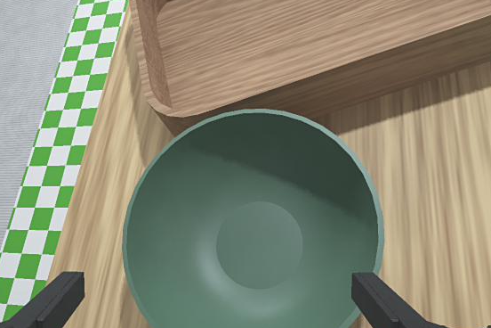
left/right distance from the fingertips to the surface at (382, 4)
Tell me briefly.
That's 13.9 centimeters to the right.
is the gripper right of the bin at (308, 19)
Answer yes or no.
No.
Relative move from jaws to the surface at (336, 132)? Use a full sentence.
9.0 centimeters to the right, 4.9 centimeters up and 16.0 centimeters forward to get there.
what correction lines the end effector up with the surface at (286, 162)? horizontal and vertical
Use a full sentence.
Move 4.8 centimeters to the right and 2.9 centimeters up to align with the surface at (286, 162).
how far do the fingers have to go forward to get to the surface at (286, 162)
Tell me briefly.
Looks like 13.6 centimeters.
